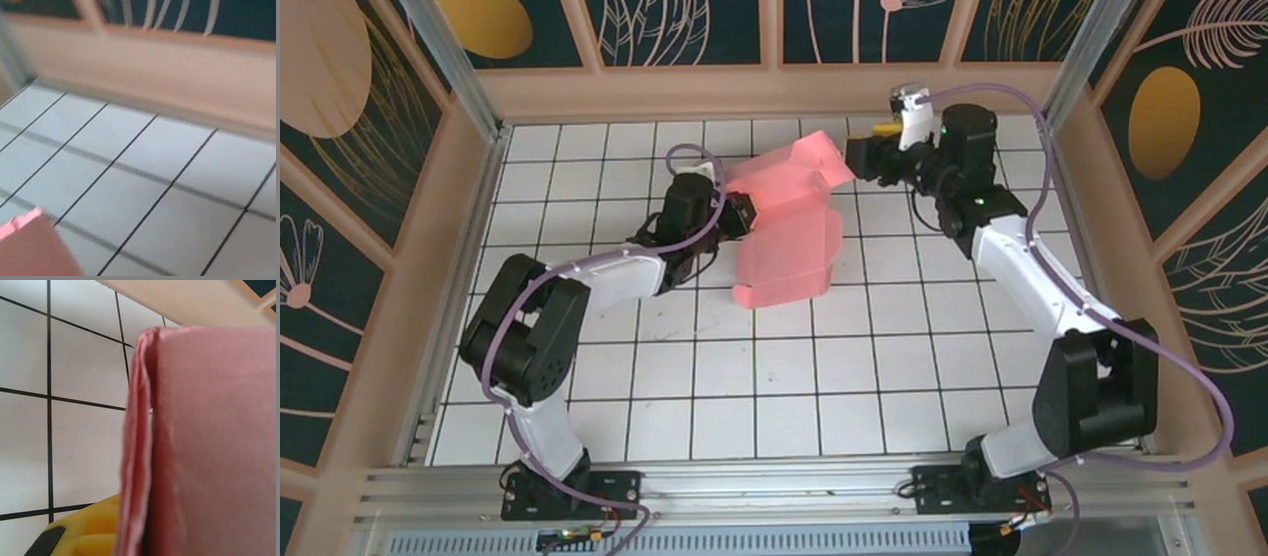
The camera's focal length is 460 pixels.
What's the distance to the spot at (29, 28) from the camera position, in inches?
31.1 inches

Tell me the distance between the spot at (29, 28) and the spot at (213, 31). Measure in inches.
15.1 inches

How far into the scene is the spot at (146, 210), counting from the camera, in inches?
20.1 inches

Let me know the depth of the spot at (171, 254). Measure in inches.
17.9 inches

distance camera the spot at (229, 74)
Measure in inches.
21.5 inches

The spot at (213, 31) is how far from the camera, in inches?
20.5 inches

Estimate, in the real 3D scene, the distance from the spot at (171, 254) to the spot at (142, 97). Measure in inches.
11.6 inches

